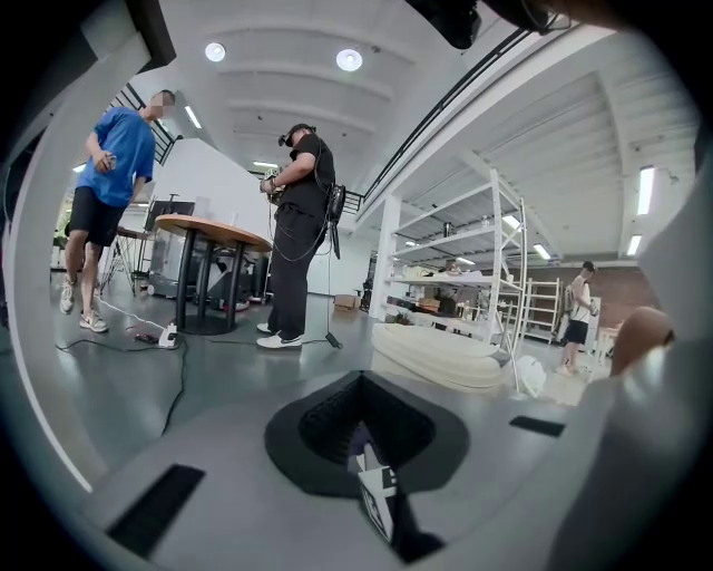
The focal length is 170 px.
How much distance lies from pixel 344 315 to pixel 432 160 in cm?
275.8

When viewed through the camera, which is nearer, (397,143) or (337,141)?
(397,143)

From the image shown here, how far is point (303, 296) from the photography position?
1.087m

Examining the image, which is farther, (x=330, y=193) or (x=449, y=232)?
(x=449, y=232)

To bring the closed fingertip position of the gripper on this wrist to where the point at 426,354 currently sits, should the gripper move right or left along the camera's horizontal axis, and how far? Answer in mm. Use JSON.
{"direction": "right", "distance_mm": 104}

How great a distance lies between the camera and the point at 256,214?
2.954 metres

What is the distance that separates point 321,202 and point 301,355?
3.379 ft

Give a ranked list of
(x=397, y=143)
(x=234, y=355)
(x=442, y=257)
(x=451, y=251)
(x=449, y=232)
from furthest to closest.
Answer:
(x=397, y=143) → (x=442, y=257) → (x=451, y=251) → (x=449, y=232) → (x=234, y=355)

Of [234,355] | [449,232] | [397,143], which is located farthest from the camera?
[397,143]

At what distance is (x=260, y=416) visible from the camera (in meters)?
0.450

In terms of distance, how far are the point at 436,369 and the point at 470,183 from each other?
346.1 centimetres

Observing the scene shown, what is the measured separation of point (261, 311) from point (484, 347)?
2.317 m

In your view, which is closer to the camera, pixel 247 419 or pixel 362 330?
pixel 247 419

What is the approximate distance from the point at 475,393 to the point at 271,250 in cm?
164.7

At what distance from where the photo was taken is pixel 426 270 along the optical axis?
6.876 ft

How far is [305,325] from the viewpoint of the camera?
1.806 metres

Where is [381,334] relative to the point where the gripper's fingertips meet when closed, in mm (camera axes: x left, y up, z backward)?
(-43, -50, -248)

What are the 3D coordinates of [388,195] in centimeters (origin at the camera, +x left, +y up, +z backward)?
(-58.4, 177.5, -300.4)

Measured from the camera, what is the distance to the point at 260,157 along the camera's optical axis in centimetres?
559.8

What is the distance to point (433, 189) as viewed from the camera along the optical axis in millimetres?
2828

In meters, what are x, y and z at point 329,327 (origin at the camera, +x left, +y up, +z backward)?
(0.335, -0.468, -1.899)

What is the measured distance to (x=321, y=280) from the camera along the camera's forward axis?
19.149 feet

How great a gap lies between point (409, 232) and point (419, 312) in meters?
1.394

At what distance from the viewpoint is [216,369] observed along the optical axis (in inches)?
24.42

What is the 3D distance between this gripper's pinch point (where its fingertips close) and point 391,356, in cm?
22.0

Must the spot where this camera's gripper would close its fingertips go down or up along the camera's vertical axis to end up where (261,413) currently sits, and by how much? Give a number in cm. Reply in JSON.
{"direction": "down", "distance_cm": 39.9}

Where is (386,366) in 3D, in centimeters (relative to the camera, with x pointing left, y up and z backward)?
(-5.7, -16.2, -32.1)
